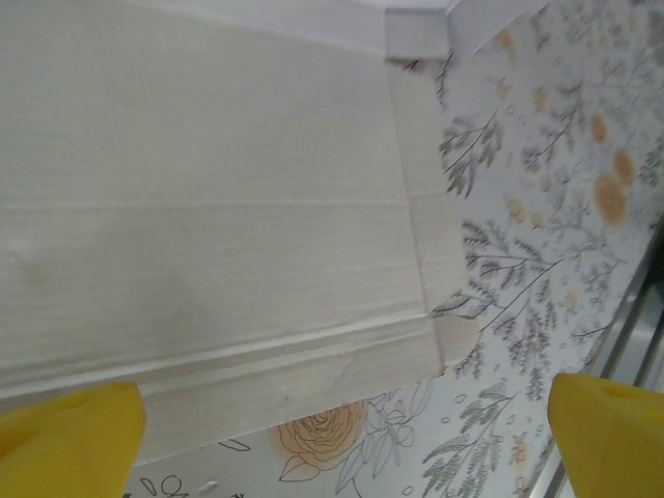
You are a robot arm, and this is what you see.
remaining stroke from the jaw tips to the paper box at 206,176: 7.8cm
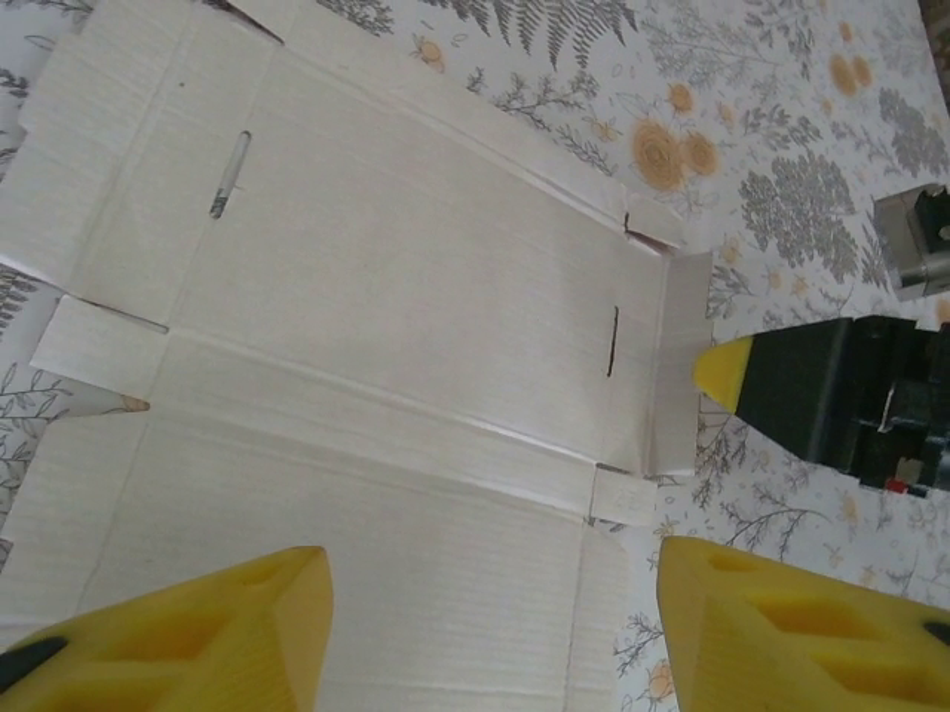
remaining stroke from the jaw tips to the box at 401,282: 16.8cm
